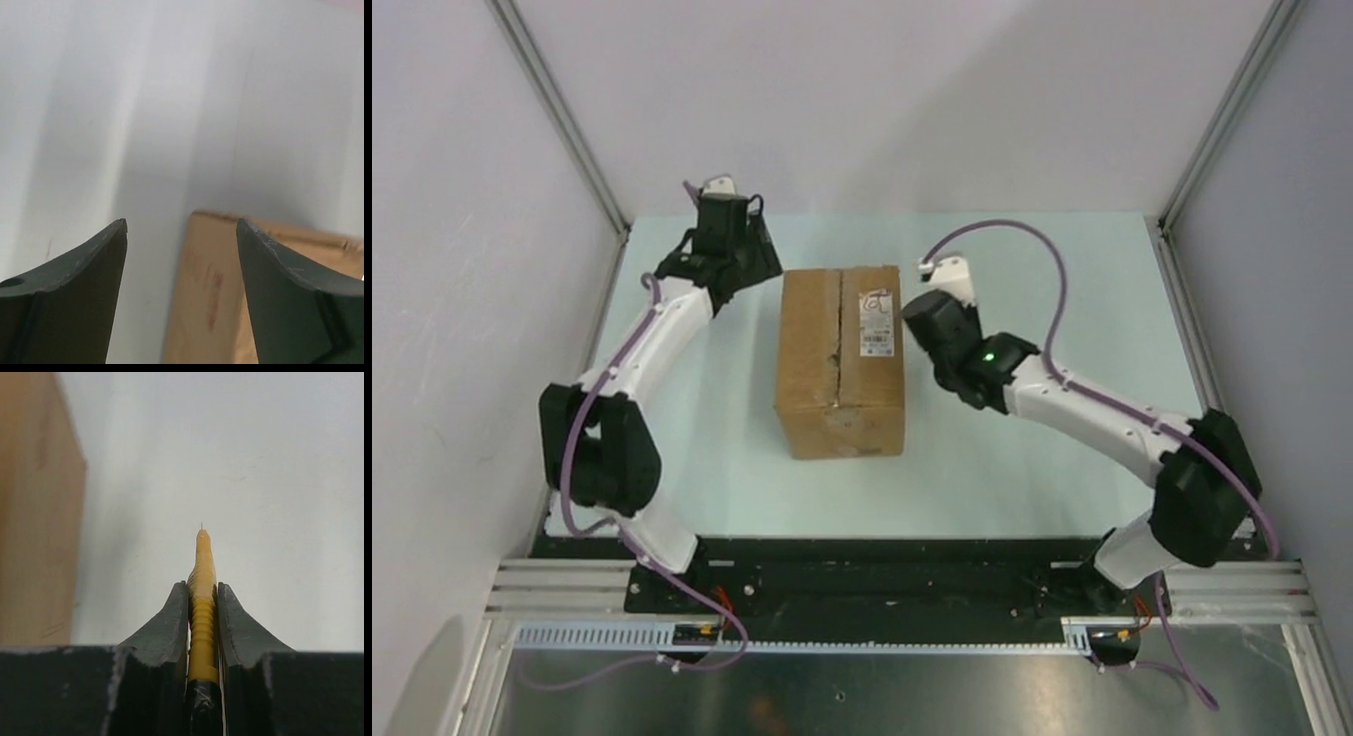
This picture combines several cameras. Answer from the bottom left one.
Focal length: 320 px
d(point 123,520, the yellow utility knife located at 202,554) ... 0.18 m.
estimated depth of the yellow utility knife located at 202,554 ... 0.16 m.
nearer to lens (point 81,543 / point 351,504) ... Point 81,543.
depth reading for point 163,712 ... 0.06 m.
